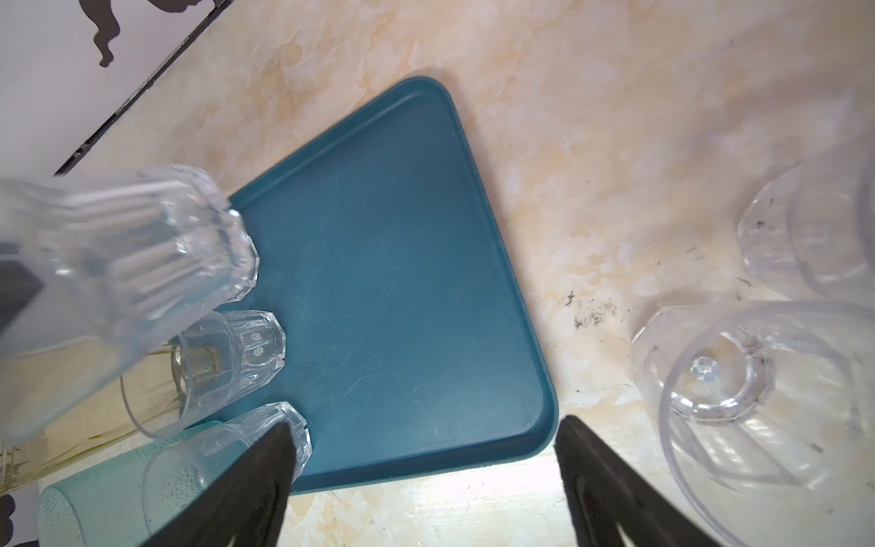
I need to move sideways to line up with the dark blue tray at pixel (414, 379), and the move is 0.011 m left.
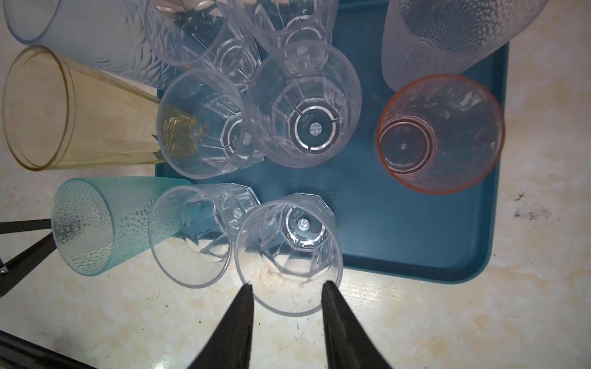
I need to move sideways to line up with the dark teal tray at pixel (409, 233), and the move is 0.126 m right.
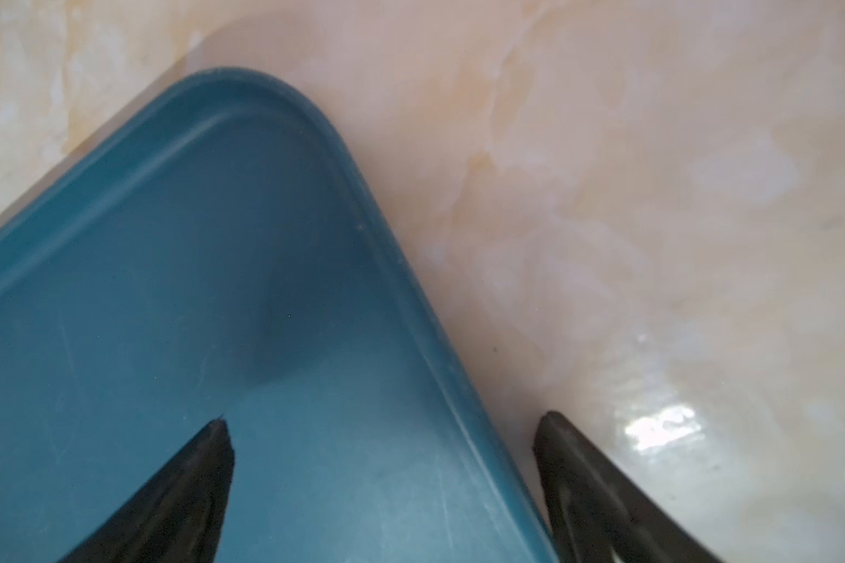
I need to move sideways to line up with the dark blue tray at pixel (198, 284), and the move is 0.057 m left.
